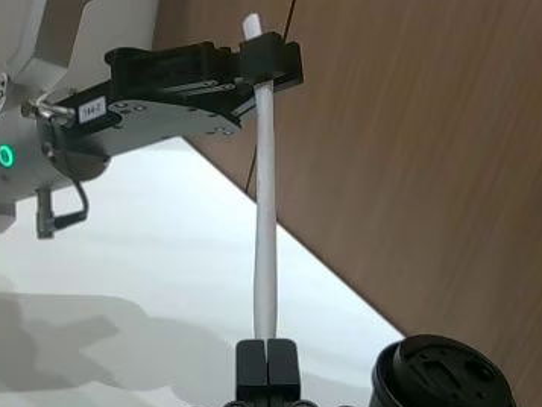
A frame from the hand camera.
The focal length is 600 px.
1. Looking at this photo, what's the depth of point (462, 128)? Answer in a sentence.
The camera's distance to point (462, 128) comes out to 53.6 centimeters.
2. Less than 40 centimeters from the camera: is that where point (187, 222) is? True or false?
false
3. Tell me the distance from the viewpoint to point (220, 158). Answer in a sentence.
The distance between the lens and point (220, 158) is 86.8 centimeters.
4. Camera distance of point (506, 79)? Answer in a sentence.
The scene depth at point (506, 79) is 49.9 centimeters.
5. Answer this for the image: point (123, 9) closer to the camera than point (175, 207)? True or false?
false
